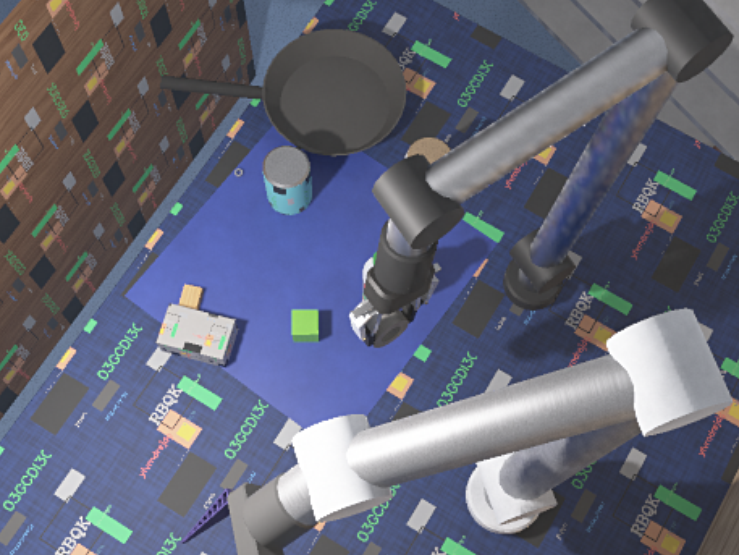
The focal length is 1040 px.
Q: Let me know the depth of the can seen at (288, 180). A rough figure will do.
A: 1.6 m
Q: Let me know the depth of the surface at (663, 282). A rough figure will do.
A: 1.7 m
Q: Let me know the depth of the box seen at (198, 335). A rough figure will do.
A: 1.6 m
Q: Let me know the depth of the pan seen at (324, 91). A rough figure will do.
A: 1.8 m
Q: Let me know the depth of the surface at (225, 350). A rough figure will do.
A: 1.6 m
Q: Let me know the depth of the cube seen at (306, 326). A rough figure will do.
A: 1.6 m
